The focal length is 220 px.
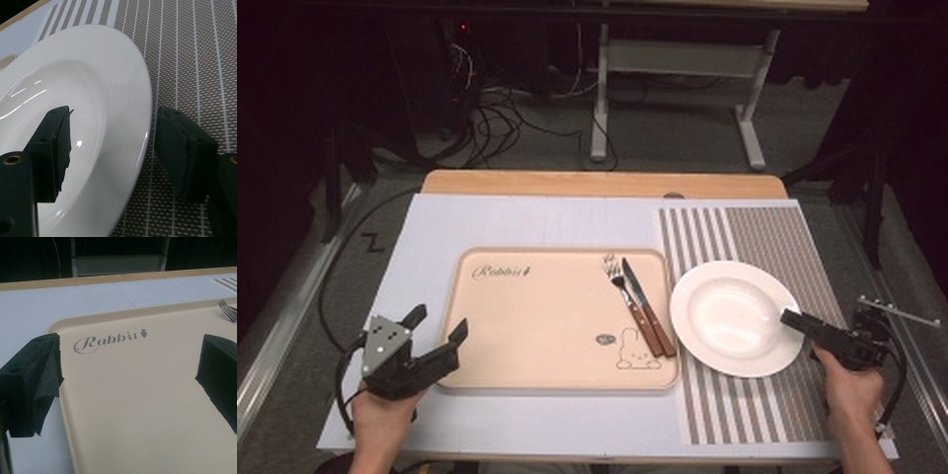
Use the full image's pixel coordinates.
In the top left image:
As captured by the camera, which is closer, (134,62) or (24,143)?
(134,62)

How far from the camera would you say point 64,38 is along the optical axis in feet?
0.606

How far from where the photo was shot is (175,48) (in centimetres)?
16.5

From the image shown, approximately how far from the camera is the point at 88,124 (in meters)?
0.162

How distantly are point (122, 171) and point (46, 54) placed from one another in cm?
14.5

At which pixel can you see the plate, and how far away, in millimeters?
(104, 74), 139 millimeters

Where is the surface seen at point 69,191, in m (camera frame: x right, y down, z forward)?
(-0.031, 0.047, 0.135)

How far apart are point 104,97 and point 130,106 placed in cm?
2.7

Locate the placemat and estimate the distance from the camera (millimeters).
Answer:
(234, 59), 136 millimeters

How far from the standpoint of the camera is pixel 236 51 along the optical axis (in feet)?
0.454

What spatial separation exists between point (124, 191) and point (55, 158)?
0.105ft

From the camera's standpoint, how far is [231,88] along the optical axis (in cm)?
12.8

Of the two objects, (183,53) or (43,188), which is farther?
(183,53)

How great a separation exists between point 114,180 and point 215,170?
0.043m

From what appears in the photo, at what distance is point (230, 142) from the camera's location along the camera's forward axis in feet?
0.373

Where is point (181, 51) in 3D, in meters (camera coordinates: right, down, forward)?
(0.045, -0.048, 0.160)

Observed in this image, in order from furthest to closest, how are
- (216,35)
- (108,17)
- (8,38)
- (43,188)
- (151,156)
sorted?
(8,38), (108,17), (216,35), (151,156), (43,188)

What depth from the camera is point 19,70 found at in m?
0.207

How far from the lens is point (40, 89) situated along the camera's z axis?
201mm
